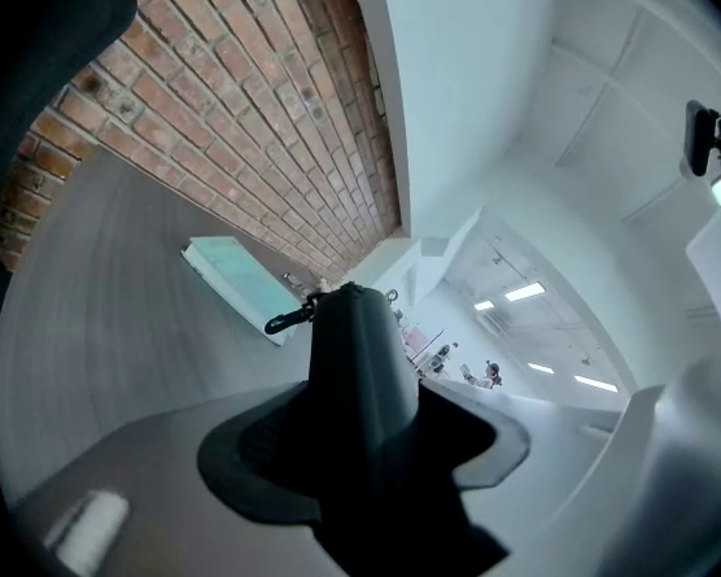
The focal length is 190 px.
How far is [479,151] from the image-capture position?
3.529 feet

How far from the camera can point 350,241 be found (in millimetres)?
1179

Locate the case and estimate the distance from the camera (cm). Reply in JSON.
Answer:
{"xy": [363, 401], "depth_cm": 8.4}

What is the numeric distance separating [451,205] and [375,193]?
776mm

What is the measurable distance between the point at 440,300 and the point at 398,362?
5.643 meters

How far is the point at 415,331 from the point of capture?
3.433m

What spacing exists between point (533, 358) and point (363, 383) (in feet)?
22.403

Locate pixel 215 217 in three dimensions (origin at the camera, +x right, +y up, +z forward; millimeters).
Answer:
(-440, 214, 502)

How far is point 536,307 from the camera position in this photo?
329.8cm

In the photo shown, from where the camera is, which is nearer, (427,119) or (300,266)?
(427,119)

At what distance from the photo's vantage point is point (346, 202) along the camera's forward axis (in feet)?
2.928

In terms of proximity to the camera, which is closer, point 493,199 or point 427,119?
point 427,119

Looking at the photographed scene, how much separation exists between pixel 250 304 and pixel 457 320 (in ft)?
18.535

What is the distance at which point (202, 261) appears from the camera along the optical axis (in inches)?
11.25

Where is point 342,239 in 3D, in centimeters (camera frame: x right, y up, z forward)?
(-10.2, 28.3, 110.1)

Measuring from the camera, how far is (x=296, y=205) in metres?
0.705

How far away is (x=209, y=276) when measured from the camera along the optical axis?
293mm

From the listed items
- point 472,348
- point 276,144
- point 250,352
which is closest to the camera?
point 250,352
